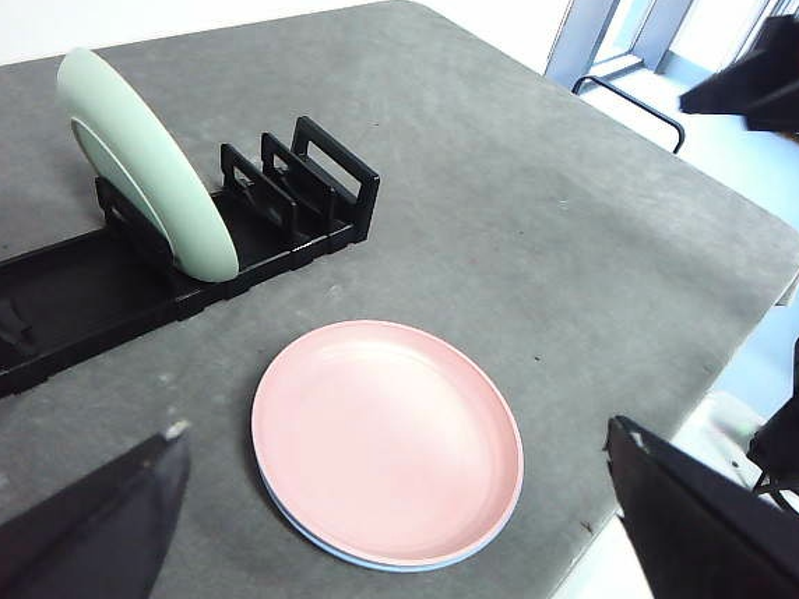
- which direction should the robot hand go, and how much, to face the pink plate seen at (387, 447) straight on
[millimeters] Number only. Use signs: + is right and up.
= -11, -211
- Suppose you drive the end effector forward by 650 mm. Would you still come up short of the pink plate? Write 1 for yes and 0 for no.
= 0
